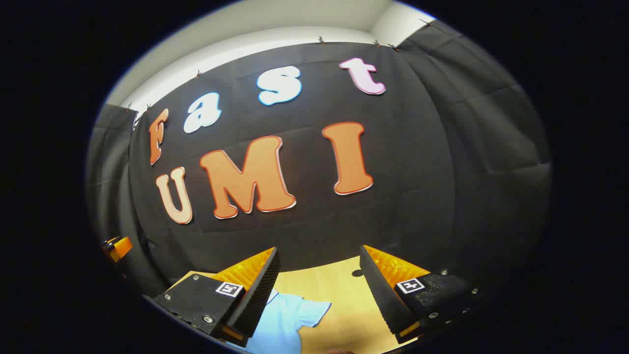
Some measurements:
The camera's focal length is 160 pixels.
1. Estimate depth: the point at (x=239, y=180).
22 inches.
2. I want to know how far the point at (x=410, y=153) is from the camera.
22 inches.
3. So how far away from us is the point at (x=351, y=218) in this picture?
23 inches.
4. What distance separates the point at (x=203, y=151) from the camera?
21 inches.
